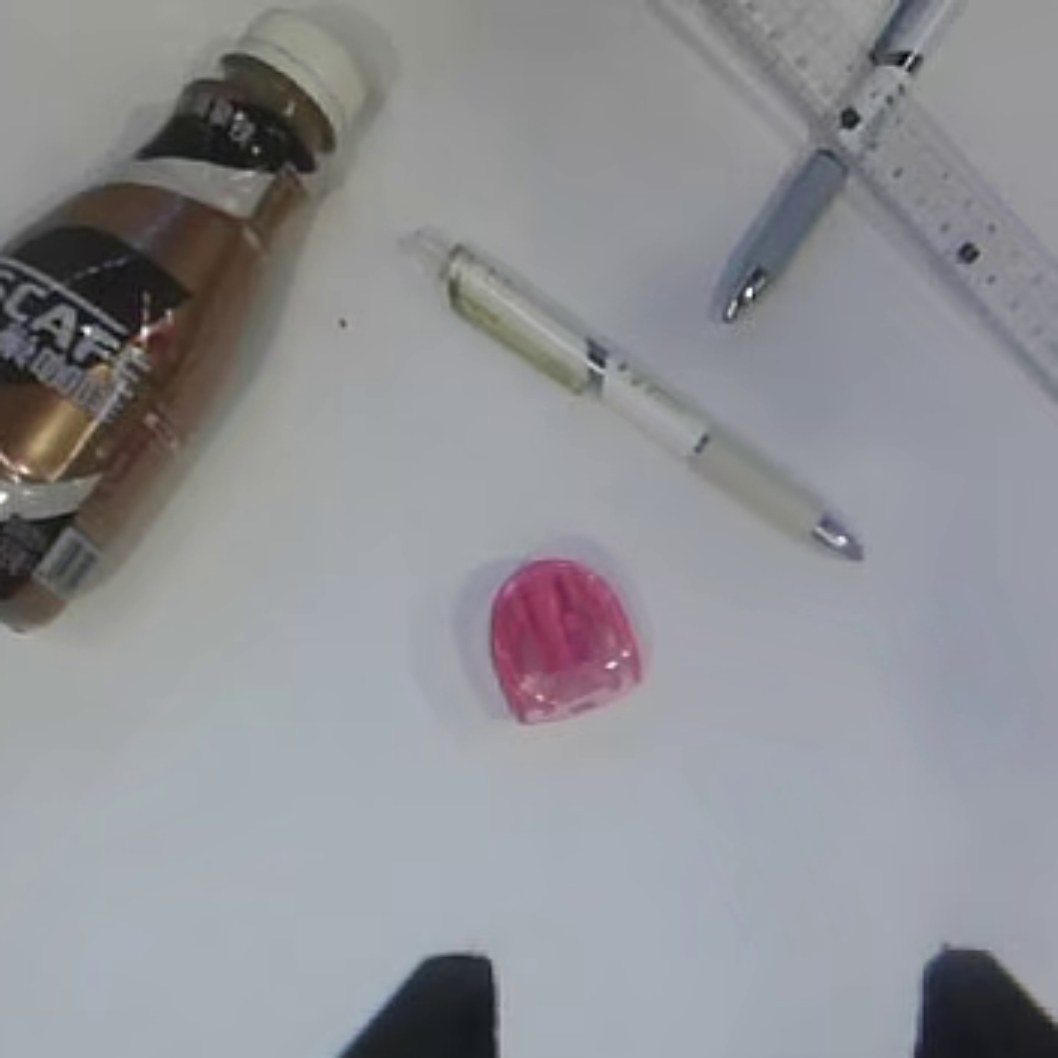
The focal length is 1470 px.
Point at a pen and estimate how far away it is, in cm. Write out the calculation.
Pixel: (636, 400)
Edge pixels: (414, 244), (859, 559)
Apparent size = sqrt((859 - 414)^2 + (559 - 244)^2) = 545 px
Physical size: about 14.9 cm
Depth = focal length * physical size / apparent size = 1470 * 14.9 / 545 = 40.2 cm
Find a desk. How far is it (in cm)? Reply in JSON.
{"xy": [175, 813], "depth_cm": 38.0}
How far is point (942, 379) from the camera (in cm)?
42.2
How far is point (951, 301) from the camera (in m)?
0.42
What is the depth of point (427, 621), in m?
0.39
